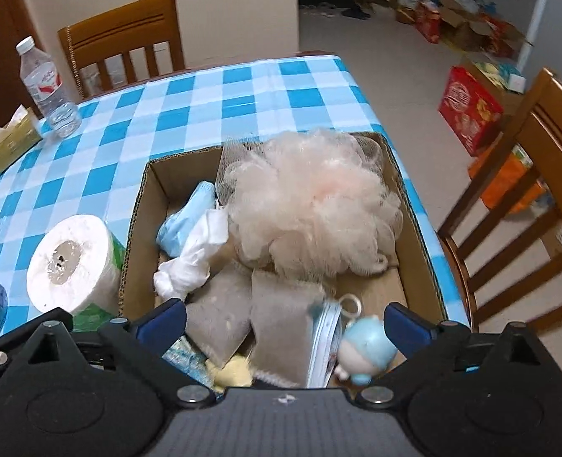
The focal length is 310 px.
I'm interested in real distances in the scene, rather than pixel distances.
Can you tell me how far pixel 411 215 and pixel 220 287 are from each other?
17.9 cm

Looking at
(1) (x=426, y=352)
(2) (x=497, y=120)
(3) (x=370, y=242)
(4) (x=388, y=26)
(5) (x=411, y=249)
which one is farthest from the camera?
(4) (x=388, y=26)

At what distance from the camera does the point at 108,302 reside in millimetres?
228

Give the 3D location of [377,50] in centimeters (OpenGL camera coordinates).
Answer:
(76.2, 143.0, -212.0)

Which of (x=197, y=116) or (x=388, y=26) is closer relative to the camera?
(x=197, y=116)

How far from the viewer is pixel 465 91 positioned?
1339 millimetres

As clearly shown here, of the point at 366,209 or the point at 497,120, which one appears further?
the point at 497,120

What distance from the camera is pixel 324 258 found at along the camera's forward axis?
0.232 m

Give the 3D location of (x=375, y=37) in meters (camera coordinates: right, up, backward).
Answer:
(0.826, 1.697, -2.291)

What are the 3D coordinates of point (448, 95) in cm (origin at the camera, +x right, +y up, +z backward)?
(96.0, 77.0, -149.3)

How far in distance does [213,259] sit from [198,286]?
0.191 ft

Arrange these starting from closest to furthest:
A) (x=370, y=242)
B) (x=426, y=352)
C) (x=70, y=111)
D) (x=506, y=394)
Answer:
(x=506, y=394), (x=426, y=352), (x=370, y=242), (x=70, y=111)

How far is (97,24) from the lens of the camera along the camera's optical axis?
66.1cm

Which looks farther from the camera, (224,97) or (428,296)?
(224,97)

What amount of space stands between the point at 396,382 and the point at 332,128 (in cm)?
41.8

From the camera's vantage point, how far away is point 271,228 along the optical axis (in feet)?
0.777

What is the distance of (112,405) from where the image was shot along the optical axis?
47mm

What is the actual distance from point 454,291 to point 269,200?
21.6cm

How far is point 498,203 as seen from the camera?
52.2 centimetres

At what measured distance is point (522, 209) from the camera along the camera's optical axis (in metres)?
1.215

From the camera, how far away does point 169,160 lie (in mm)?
307

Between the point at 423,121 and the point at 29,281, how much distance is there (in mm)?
1867

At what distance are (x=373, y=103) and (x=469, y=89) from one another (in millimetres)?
589
